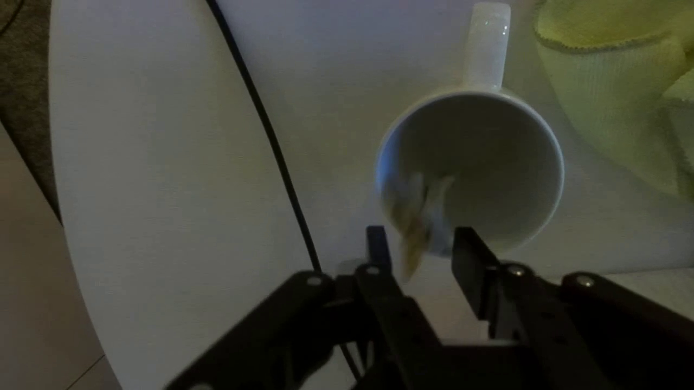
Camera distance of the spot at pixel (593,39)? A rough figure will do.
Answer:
~23 cm
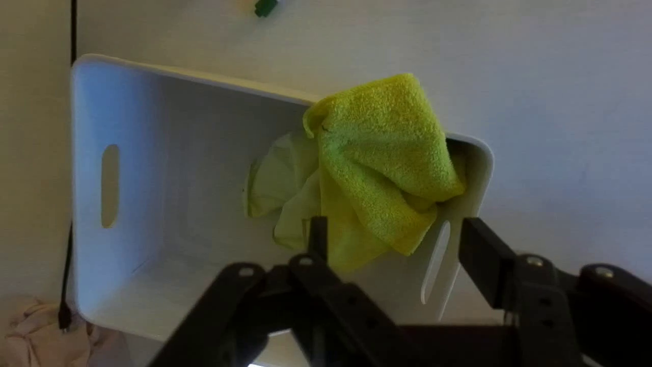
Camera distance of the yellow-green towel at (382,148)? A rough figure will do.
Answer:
~33 cm
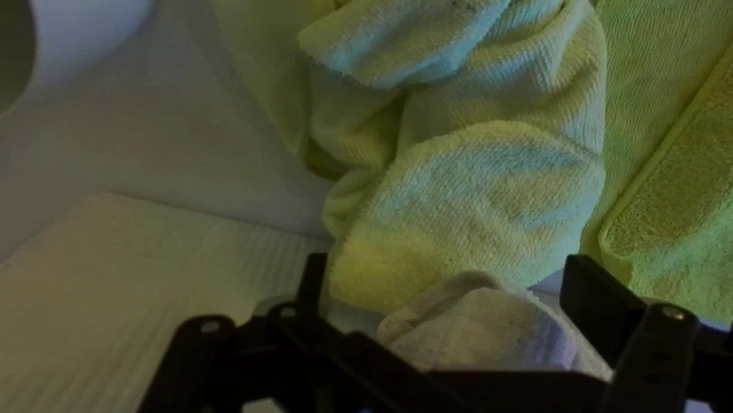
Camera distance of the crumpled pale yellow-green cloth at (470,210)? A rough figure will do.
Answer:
~20 cm
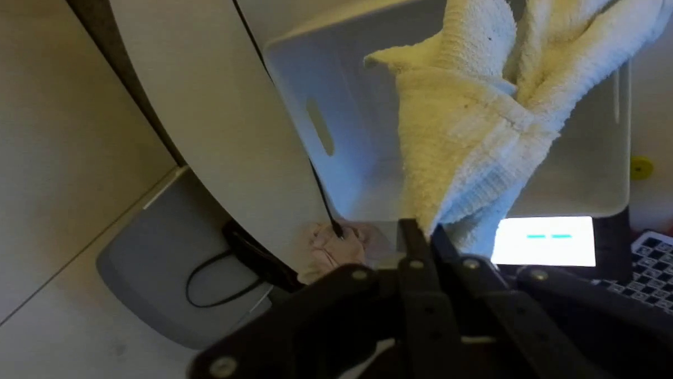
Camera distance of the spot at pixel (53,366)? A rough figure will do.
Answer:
~134 cm
